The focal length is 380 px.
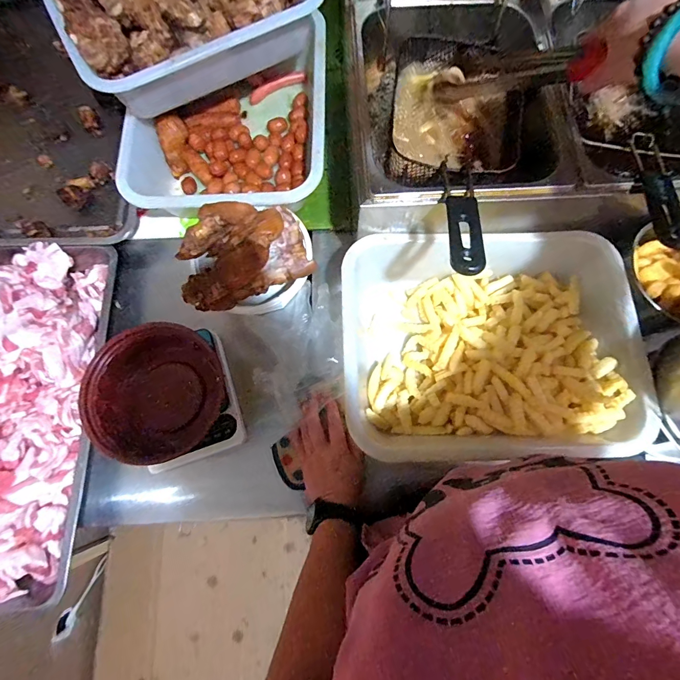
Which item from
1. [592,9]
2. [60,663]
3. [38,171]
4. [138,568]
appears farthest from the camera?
[138,568]

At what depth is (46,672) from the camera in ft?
2.870

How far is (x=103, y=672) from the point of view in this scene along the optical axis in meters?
0.984

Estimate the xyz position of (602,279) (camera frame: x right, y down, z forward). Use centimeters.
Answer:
(36.2, -8.4, 51.7)

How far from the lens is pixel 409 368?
546 millimetres

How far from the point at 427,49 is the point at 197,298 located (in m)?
0.518

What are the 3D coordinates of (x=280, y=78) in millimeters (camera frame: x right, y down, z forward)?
(-107, -470, 675)

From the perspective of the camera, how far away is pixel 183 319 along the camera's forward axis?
67.5 centimetres

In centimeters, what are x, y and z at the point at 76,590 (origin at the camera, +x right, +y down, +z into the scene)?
(-68.8, 65.5, 98.0)

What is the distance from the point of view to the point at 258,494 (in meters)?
0.548

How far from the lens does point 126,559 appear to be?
3.581 ft

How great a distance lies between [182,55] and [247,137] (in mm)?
142

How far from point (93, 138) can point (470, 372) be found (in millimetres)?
728

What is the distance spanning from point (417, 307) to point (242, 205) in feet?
0.971

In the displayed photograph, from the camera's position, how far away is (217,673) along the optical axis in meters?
1.113

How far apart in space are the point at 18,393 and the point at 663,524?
2.250 feet

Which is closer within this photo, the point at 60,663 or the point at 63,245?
the point at 63,245

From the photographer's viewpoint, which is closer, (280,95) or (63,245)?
(63,245)

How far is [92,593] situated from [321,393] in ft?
3.328

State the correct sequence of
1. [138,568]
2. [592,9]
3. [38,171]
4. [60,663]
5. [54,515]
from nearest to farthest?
[54,515], [592,9], [38,171], [60,663], [138,568]

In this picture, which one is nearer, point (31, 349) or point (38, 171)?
point (31, 349)

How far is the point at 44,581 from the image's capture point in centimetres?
47.2

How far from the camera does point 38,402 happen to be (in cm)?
50.7
